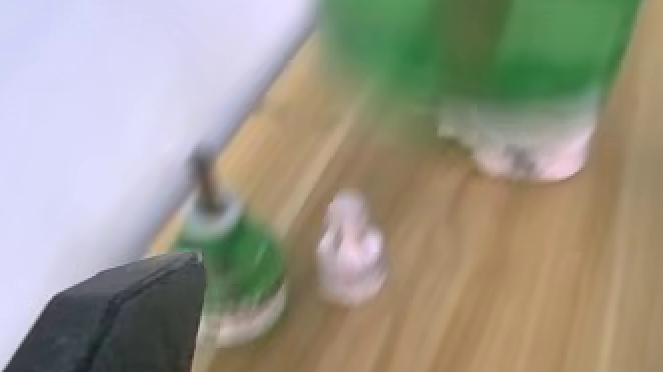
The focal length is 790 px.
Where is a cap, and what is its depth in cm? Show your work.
Pixel: (353, 247)
Endpoints: (351, 191), (351, 305)
Apparent size = 305 − 191 = 114 px
Actual size ≈ 4.4 cm
Distance = focal length × actual size / apparent size = 790 × 4.4 / 114 = 30.5 cm
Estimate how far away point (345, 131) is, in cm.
38.3
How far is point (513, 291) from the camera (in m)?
0.31
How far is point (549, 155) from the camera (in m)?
0.35
